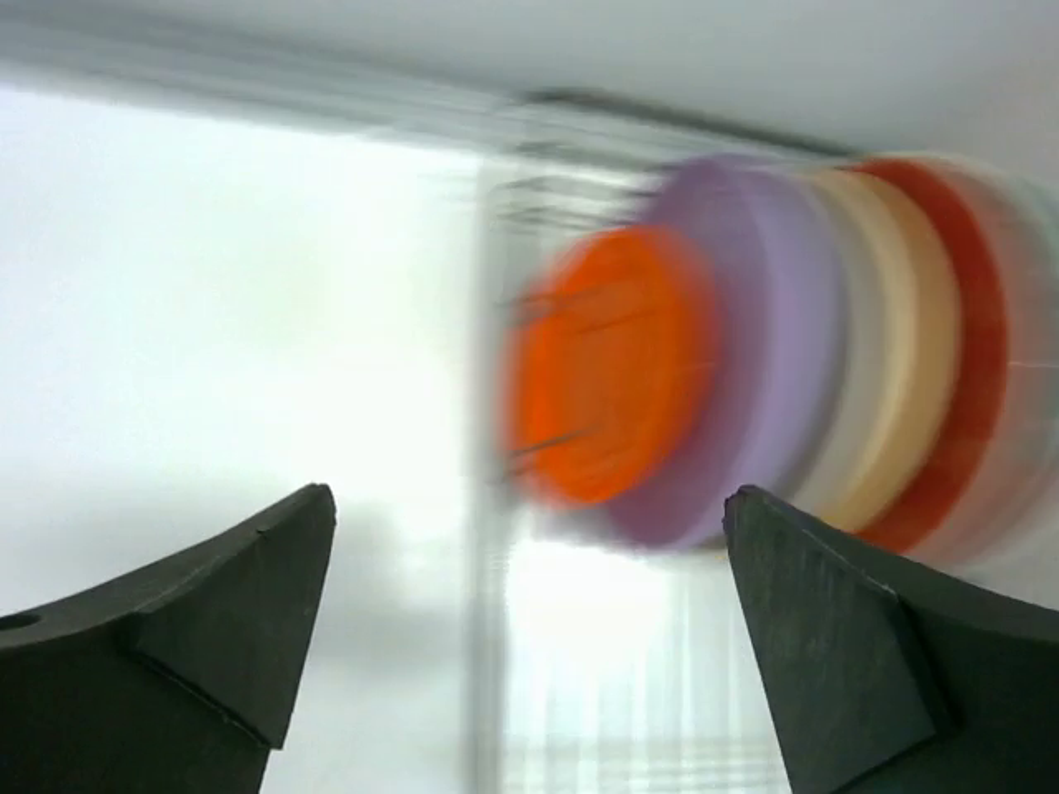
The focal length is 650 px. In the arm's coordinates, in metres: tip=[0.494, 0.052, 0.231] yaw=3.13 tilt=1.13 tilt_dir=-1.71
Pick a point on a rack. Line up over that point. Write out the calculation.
Rack: at (662, 728)
Spot straight below the gripper: (420, 548)
Gap right in the image: about 0.147 m
Gap up in the image: about -0.105 m
Image right, in the arm's axes = (cos(yaw), sin(yaw)) = (cos(3.13), sin(3.13)) = (-1.000, 0.012)
Image up, in the arm's axes = (-sin(yaw), cos(yaw)) = (-0.012, -1.000)
Move = gap right * image right + gap up * image up = 0.147 * (-1.000, 0.012) + (-0.105) * (-0.012, -1.000) = (-0.146, 0.107) m
Goal = tip + move = (0.494, 0.052) + (-0.146, 0.107) = (0.348, 0.159) m
Length of the move = sqrt((-0.146)^2 + 0.107^2) = 0.181 m
Lined up before moving (within 0.02 m)? 0.181 >= 0.02, so no
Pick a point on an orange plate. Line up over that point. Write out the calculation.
Orange plate: at (598, 374)
Spot straight below the gripper: (420, 548)
Gap right in the image: about 0.072 m
Gap up in the image: about 0.079 m
Image right, in the arm's axes = (cos(yaw), sin(yaw)) = (cos(3.13), sin(3.13)) = (-1.000, 0.012)
Image up, in the arm's axes = (-sin(yaw), cos(yaw)) = (-0.012, -1.000)
Move = gap right * image right + gap up * image up = 0.072 * (-1.000, 0.012) + 0.079 * (-0.012, -1.000) = (-0.073, -0.078) m
Goal = tip + move = (0.494, 0.052) + (-0.073, -0.078) = (0.421, -0.026) m
Length of the move = sqrt((-0.073)^2 + (-0.078)^2) = 0.107 m
Lined up before moving (within 0.02 m)? 0.107 >= 0.02, so no
